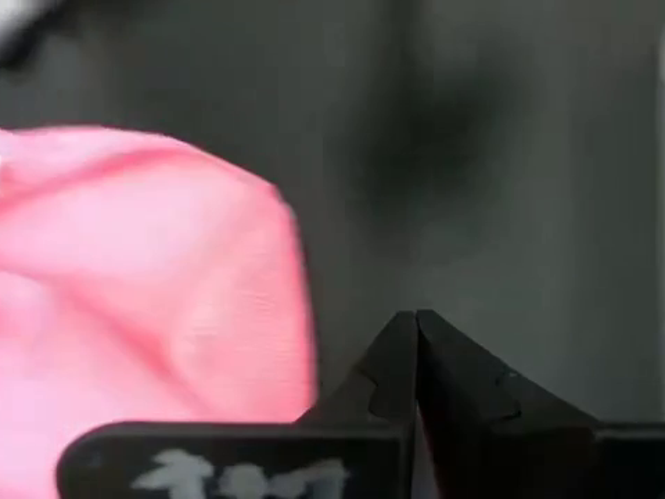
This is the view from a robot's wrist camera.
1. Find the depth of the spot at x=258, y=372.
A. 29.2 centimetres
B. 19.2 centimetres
B
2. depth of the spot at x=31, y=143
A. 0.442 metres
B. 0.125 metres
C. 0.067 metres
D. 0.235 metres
D
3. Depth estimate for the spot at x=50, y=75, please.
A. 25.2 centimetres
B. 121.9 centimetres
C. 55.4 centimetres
A
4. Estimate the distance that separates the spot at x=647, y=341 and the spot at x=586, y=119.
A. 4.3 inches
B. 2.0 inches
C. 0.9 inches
A
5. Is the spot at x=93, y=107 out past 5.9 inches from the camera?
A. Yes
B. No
A
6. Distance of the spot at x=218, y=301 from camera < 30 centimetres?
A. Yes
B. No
A
